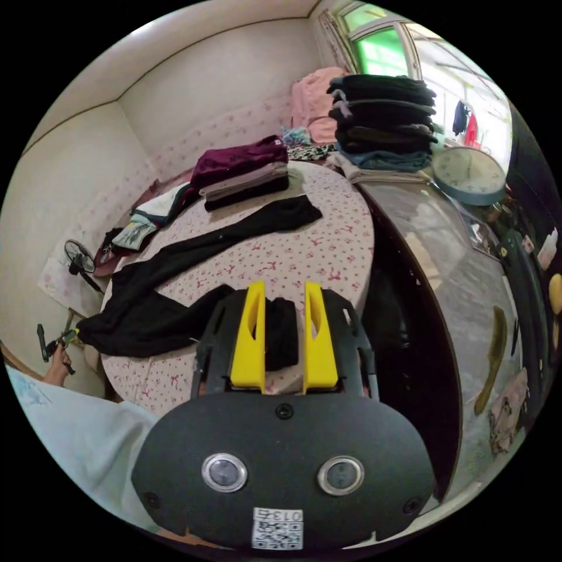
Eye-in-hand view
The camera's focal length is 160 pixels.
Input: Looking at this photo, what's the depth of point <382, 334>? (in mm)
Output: It's about 613 mm away.
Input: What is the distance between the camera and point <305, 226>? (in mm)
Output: I'd say 401 mm.
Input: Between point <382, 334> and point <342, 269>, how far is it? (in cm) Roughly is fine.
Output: 50 cm or so.
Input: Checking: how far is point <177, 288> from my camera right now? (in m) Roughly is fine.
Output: I'd say 0.40 m.
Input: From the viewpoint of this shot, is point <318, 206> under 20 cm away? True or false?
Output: False
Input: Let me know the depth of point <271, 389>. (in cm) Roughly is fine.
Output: The depth is 22 cm.
